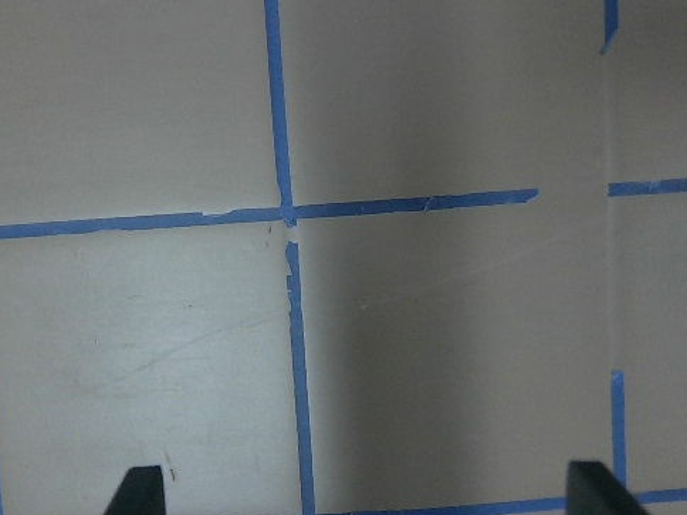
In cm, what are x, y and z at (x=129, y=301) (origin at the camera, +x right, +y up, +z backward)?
(-16.0, -3.3, -48.7)

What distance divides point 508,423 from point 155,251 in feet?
0.98

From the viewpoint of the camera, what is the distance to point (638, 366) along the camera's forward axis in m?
0.51

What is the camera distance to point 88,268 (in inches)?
18.98

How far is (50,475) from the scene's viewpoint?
1.644 ft

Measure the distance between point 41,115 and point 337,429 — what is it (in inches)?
12.63

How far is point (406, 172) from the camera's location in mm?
484

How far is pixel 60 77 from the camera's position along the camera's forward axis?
18.24 inches

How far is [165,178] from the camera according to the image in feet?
1.56

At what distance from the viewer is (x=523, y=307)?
1.644 feet

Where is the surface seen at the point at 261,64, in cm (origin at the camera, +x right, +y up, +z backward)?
(-5.9, 14.0, -46.9)

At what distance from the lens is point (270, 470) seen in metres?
0.51

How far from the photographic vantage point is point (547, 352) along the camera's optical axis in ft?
1.66

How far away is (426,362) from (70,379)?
0.887 feet

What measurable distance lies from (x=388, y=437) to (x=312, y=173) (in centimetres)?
20.9

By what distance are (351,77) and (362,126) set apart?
1.44 inches

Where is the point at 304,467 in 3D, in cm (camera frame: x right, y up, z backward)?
(-3.0, -16.2, -51.0)

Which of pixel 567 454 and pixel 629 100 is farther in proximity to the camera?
pixel 567 454

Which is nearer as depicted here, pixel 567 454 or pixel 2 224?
pixel 2 224
